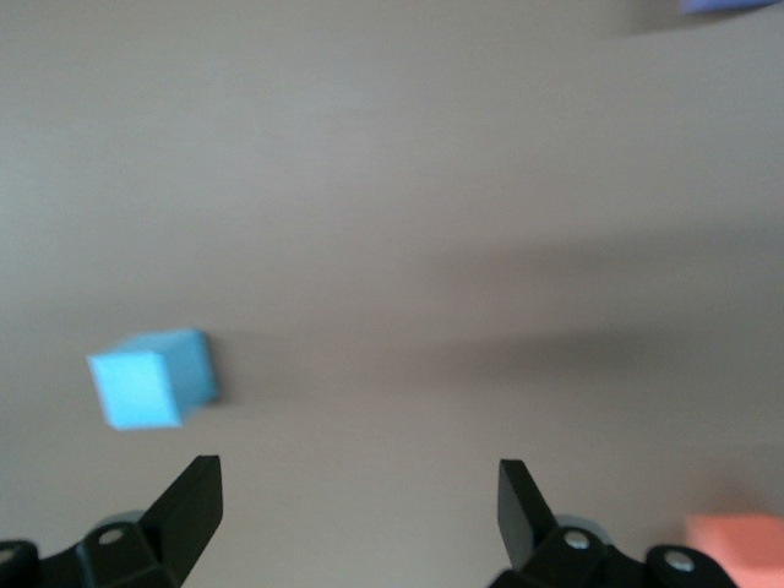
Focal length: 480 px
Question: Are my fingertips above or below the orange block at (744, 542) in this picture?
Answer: Above.

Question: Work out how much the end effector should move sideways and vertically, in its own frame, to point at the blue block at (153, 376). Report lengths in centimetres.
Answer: Left 17.8 centimetres, down 2.8 centimetres.

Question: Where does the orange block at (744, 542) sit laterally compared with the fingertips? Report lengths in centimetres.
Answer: Right 28.9 centimetres.

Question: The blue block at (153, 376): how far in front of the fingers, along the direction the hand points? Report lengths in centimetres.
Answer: ~20.8 centimetres.

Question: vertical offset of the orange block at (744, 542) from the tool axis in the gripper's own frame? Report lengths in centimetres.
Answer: Down 15.8 centimetres.

